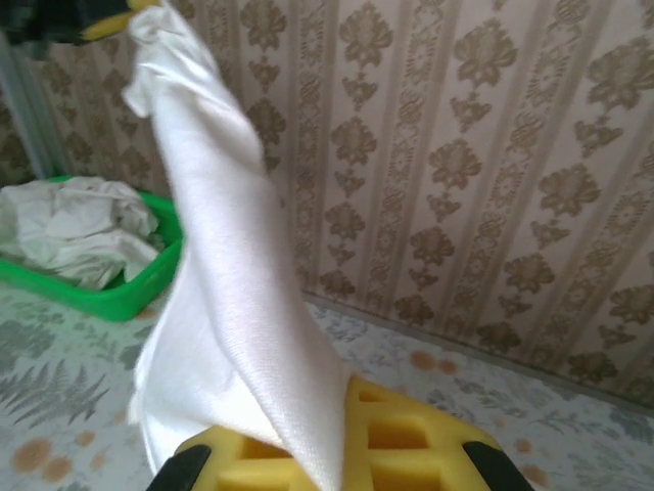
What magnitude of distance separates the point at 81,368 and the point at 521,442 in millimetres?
624

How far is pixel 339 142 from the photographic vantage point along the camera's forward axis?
57.2 cm

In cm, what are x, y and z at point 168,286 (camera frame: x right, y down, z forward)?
(-28.9, 7.4, 71.0)

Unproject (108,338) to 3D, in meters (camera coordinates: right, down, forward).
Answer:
(-0.345, 0.145, 0.617)

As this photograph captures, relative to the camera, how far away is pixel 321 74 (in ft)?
1.74

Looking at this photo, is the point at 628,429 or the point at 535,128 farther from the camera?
the point at 628,429

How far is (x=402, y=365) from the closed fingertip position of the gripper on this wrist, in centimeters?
55.6

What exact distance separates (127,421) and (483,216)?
0.55 m

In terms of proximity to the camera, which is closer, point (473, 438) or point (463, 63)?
point (473, 438)

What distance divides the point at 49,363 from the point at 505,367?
27.08 inches

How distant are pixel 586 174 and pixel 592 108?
77 millimetres

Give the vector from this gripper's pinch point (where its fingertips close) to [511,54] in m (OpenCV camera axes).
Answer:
(0.199, -0.246, 0.343)

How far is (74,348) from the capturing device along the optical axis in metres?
0.60

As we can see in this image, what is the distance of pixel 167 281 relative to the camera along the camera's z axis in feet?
2.28

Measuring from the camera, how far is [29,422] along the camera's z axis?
503 millimetres

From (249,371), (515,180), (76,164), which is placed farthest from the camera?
(76,164)

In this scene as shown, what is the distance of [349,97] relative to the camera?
53.2 cm

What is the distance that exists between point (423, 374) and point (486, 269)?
0.18 metres

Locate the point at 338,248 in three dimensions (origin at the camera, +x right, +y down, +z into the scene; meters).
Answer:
(0.015, 0.005, 0.675)

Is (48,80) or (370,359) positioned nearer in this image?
(370,359)

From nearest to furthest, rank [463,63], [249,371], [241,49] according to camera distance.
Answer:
[249,371] → [463,63] → [241,49]

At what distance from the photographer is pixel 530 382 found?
2.000 feet

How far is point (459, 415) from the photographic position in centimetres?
55.6

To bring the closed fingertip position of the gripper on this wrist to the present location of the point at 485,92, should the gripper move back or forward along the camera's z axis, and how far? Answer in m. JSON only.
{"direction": "forward", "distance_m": 0.373}

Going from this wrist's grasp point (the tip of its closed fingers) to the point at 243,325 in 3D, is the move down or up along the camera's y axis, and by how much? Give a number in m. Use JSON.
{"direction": "up", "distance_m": 0.022}

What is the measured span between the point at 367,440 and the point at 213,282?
0.123 feet

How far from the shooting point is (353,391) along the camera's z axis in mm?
81
